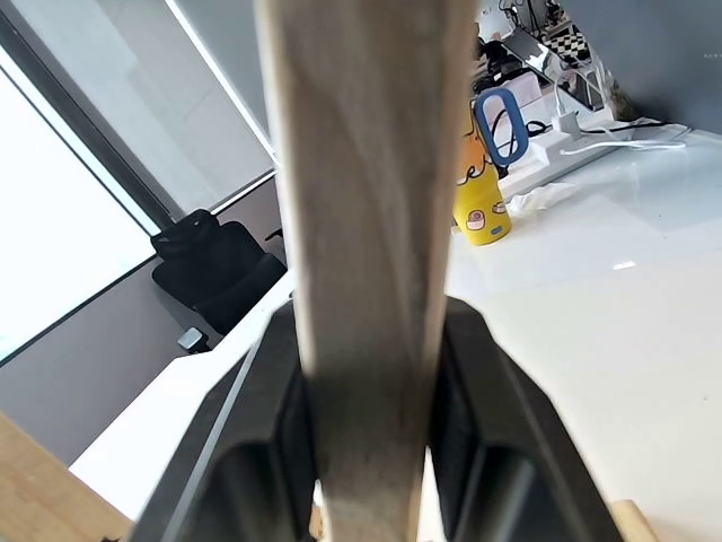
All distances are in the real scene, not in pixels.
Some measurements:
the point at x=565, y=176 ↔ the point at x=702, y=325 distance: 35.3 cm.
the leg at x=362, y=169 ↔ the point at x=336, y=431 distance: 4.9 cm.
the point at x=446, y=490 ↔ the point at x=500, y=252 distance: 43.8 cm.
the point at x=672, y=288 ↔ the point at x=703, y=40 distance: 22.6 cm.
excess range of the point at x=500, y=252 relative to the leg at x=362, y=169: 41.1 cm.
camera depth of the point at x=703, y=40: 29.0 cm.
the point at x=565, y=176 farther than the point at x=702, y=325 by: 28.6 cm.
